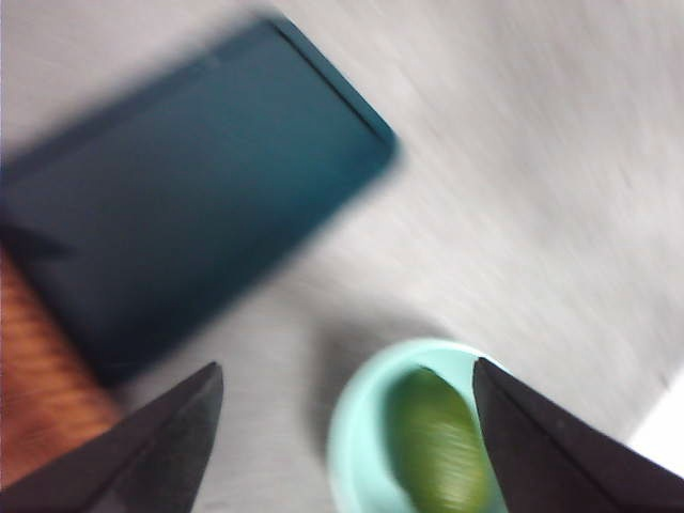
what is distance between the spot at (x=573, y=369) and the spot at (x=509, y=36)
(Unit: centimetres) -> around 29 cm
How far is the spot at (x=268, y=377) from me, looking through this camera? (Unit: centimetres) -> around 31 cm
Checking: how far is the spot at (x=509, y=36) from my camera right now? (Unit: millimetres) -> around 429 mm
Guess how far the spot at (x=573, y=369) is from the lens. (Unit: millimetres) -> around 347 mm
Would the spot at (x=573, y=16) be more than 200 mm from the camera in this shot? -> yes
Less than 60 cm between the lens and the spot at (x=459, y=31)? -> yes
